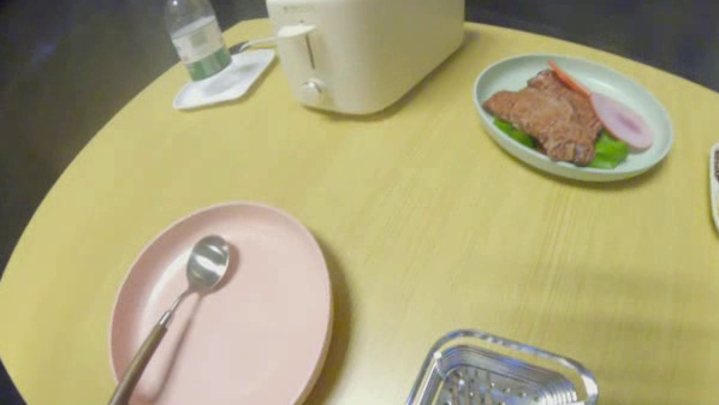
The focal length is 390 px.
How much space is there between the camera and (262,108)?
468mm

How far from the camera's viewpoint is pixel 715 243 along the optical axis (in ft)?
0.766

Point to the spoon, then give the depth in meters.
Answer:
(173, 310), 0.282 meters

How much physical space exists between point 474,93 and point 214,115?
0.326m

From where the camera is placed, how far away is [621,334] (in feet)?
0.698

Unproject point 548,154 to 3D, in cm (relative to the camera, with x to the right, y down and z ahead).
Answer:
(14.3, -4.9, 28.3)

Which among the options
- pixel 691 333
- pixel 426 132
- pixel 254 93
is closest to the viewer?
pixel 691 333

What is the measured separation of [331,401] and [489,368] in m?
0.115

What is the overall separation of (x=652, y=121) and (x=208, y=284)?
448 millimetres

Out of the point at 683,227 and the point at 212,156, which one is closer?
the point at 683,227

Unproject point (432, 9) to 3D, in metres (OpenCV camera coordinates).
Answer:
(0.054, -0.241, 0.371)

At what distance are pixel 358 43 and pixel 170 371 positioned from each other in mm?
346

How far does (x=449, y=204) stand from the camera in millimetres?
316

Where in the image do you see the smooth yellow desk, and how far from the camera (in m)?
[456, 238], 0.294 m

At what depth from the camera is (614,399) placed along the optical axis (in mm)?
185

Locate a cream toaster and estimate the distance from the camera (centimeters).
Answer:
(366, 34), 32.2 centimeters

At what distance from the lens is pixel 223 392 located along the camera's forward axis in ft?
0.827

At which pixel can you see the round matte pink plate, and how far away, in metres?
[221, 322], 0.289 metres

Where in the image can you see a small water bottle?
(195, 28)

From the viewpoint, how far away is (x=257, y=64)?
0.550 metres

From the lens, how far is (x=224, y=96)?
50.4 centimetres

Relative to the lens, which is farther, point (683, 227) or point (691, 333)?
point (683, 227)
